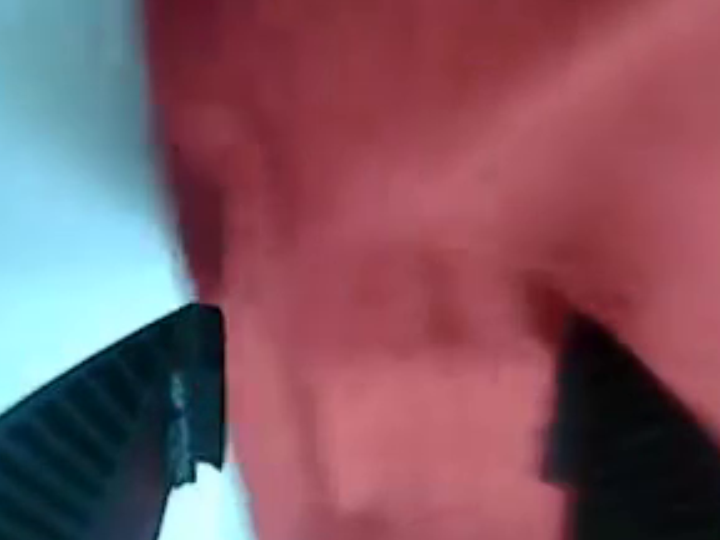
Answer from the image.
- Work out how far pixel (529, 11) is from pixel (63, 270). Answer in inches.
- 2.4 in
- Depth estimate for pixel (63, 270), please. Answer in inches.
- 5.2 in
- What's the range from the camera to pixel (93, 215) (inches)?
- 5.1 in
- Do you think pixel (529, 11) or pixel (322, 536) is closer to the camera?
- Pixel (529, 11)
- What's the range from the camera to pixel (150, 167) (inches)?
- 5.0 in
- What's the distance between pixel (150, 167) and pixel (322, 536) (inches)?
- 2.2 in
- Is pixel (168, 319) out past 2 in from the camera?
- Yes
